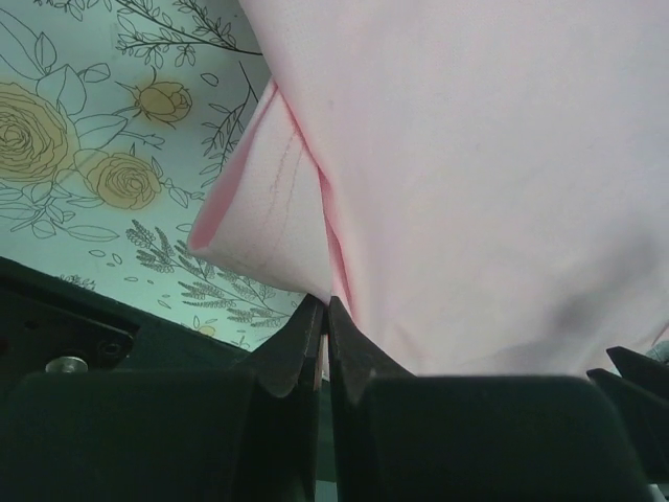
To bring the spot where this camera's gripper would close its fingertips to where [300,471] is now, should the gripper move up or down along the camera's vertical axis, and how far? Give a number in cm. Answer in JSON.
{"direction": "down", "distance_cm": 1.8}

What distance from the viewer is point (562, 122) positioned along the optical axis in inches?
9.06

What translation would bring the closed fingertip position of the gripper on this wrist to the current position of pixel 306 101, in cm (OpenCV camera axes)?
(-0.7, -8.1, 1.9)

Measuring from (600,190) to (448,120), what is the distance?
0.480ft

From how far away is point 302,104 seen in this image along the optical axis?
16.7cm

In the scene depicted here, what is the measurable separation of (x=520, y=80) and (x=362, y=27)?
3.63 inches

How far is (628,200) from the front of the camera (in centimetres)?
29.3

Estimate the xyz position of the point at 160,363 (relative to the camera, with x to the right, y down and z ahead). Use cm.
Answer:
(-10.1, 6.6, 24.8)

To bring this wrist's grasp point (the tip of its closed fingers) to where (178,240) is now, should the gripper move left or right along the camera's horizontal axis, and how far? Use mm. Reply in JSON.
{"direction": "left", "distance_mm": 71}

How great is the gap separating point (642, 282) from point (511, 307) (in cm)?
15.3

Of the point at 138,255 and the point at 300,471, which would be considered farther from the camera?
the point at 138,255

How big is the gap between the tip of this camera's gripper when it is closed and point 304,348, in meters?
0.057

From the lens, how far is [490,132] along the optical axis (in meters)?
0.217

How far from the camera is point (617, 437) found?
3.0cm

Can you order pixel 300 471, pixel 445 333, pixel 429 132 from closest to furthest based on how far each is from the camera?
pixel 300 471 < pixel 429 132 < pixel 445 333

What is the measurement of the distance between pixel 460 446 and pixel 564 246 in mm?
319

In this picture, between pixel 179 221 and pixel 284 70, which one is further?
pixel 179 221

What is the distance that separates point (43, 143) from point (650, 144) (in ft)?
1.116

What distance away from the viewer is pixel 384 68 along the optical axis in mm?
178

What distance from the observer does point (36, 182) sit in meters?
0.164

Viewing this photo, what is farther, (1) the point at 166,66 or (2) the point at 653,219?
(2) the point at 653,219

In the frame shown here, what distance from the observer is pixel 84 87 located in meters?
0.150

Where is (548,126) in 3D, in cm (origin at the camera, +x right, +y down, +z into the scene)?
(12.4, -7.2, 22.8)

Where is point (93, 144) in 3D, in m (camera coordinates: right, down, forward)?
(-0.093, -0.044, 0.163)

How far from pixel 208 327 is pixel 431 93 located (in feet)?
0.576

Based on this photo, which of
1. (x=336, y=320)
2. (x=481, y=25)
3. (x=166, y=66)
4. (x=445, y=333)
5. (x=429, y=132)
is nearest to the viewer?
(x=336, y=320)

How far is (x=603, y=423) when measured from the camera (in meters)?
0.031
